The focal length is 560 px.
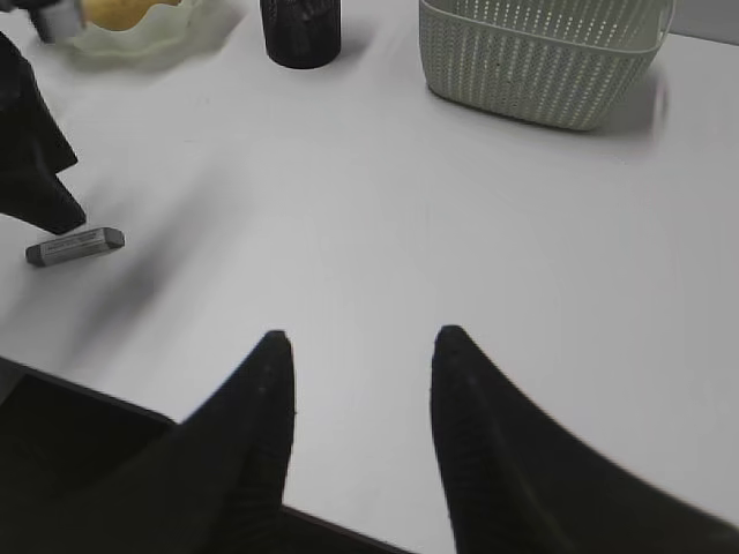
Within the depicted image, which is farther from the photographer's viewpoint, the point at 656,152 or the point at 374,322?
the point at 656,152

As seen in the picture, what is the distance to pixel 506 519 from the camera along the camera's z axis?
70 mm

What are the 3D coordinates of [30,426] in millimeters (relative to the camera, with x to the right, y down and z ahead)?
(-201, 101, 337)

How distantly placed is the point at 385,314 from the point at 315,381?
65 mm

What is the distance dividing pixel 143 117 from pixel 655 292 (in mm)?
436

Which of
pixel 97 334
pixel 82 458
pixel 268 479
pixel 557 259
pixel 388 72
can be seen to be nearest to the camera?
pixel 268 479

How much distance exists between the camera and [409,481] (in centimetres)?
31.5

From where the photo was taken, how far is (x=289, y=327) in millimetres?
372

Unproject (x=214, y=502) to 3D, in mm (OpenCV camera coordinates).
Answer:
(-17, 27, 63)

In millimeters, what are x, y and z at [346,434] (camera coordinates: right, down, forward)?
(-14, 104, 330)

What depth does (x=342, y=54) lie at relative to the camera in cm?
56.4

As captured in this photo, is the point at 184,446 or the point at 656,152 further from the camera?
the point at 656,152

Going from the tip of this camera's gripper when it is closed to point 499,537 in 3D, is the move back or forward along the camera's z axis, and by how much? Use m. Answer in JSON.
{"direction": "back", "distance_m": 0.048}

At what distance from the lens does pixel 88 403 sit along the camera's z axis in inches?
13.52

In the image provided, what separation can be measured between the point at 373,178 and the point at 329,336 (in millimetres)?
149

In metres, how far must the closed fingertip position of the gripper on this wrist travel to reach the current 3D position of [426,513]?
0.22

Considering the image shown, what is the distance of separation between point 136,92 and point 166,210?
0.513 feet

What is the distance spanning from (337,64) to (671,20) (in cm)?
28.8

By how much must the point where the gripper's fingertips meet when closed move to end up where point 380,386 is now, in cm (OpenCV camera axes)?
(0.7, 5.4, 22.7)

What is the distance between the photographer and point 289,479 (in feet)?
1.03

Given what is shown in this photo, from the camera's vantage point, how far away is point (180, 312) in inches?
14.93

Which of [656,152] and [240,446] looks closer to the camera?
[240,446]

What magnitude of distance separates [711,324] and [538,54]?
0.760ft

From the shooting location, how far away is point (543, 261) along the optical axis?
16.05 inches

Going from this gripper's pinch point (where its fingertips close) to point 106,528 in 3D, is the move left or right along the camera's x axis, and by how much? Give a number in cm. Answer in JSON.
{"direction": "left", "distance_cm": 2.5}

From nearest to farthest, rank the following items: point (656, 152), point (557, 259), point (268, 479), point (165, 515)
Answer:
point (165, 515)
point (268, 479)
point (557, 259)
point (656, 152)

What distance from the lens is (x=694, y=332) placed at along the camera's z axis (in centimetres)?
37.4
